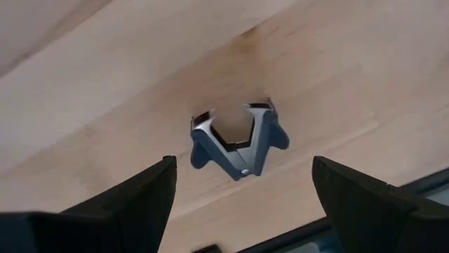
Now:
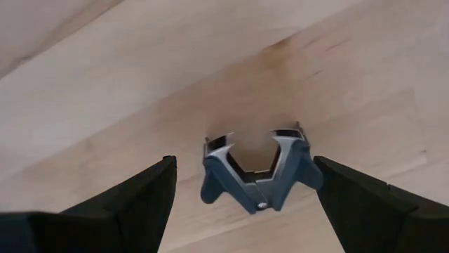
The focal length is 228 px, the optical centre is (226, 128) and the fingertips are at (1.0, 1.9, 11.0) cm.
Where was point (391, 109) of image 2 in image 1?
[344, 82]
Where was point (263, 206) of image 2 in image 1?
[245, 172]
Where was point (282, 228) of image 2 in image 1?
[263, 192]
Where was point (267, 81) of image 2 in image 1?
[240, 63]
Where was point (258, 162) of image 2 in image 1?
[238, 134]
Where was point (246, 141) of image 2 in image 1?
[226, 116]
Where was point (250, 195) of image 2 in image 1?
[234, 163]
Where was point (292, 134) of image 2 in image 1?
[263, 106]
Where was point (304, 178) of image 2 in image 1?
[276, 142]
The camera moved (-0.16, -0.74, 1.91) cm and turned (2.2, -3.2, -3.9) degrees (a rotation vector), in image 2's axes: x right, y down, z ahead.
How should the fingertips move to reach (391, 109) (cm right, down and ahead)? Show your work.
In image 1: (344, 82)
Lens distortion: small
Without the rotation = (344, 82) rotated by (-2.2, 3.2, 3.9) degrees = (362, 98)
Disparity in x = 362 - 391 = -29 px
Pixels from centre = 362 - 226 = 136 px
Depth = (focal length * move right - pixels from centre * move ahead) / disparity = (228 * (-0.16) - 136 * 1.91) / (-29) = (-36.48 - 259.76) / (-29) = -296.24 / (-29) = 10.2 cm
Right of the camera = (x - centre x) * depth / focal length = (391 - 226) * 10.2 / 228 = 7.4 cm
Down from the camera = (y - centre y) * depth / focal length = (109 - 128) * 10.2 / 228 = -0.8 cm
From the fingertips = (right, down, depth) - fingertips = (7.4, -0.8, 10.2) - (1.0, 1.9, 11.0) = (6.4, -2.7, -0.8) cm
Between the fingers? no
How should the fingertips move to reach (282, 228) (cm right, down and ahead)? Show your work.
In image 1: (263, 192)
Lens distortion: small
Without the rotation = (263, 192) rotated by (-2.2, 3.2, 3.9) degrees = (272, 205)
Disparity in y = 205 - 228 = -23 px
Pixels from centre = 205 - 128 = 77 px
Depth = (focal length * move down - pixels from centre * move ahead) / disparity = (228 * (-0.74) - 77 * 1.91) / (-23) = (-168.72 - 147.07) / (-23) = -315.79 / (-23) = 13.7 cm
Right of the camera = (x - centre x) * depth / focal length = (282 - 226) * 13.7 / 228 = 3.4 cm
Down from the camera = (y - centre y) * depth / focal length = (228 - 128) * 13.7 / 228 = 6.0 cm
From the fingertips = (right, down, depth) - fingertips = (3.4, 6.0, 13.7) - (1.0, 1.9, 11.0) = (2.4, 4.1, 2.7) cm
Between the fingers? no
